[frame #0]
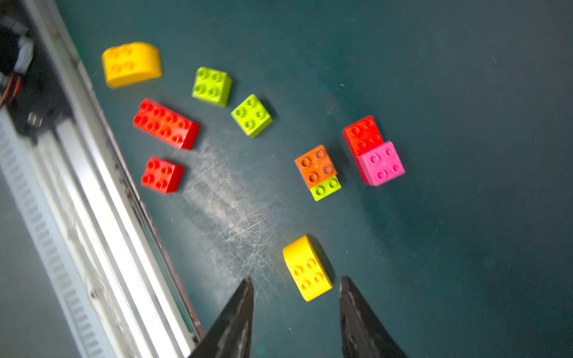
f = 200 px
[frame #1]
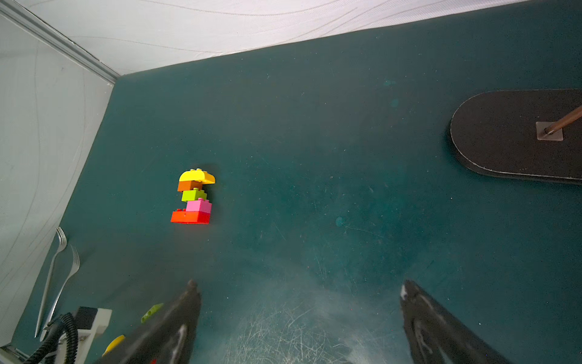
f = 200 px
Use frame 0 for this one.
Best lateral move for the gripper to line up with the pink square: right.
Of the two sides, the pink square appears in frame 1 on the left.
